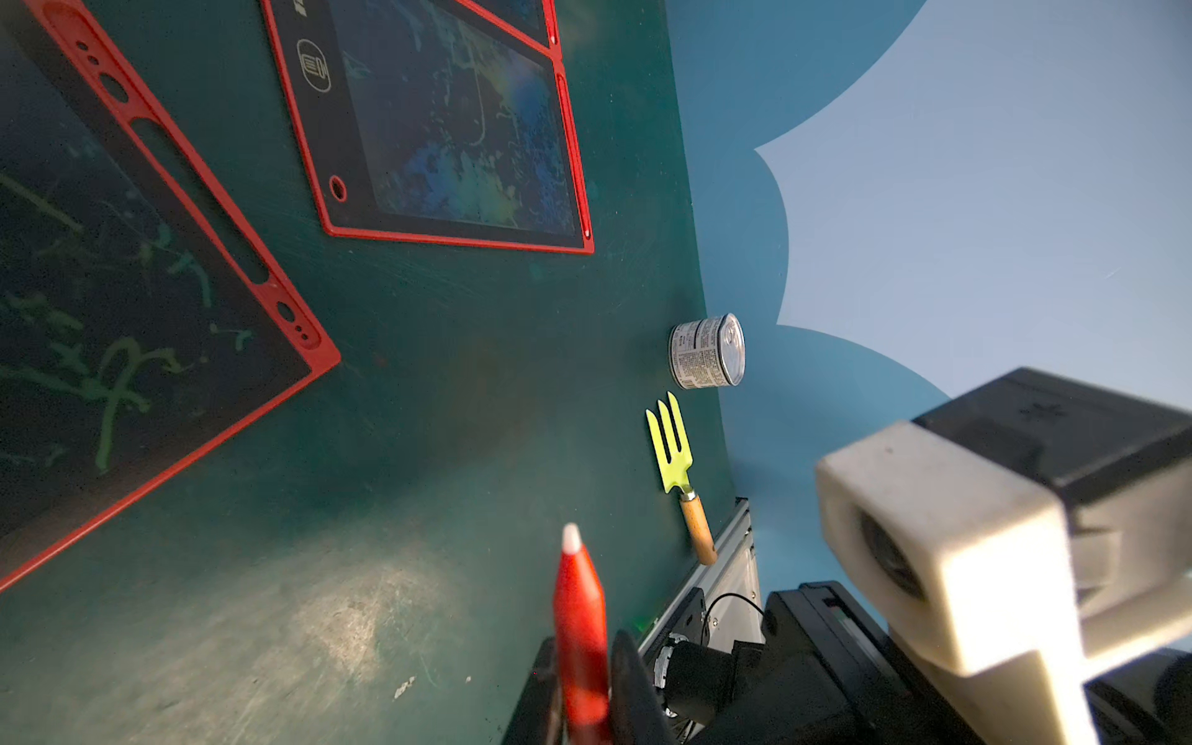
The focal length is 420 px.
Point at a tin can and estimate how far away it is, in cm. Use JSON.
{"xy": [707, 351], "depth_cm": 43.4}
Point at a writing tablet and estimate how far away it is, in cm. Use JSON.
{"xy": [95, 290], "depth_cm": 14.1}
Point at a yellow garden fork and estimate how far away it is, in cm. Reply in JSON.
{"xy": [674, 451], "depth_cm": 45.6}
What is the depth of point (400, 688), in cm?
21.6
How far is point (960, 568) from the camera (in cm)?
6.7
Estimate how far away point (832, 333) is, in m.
0.528
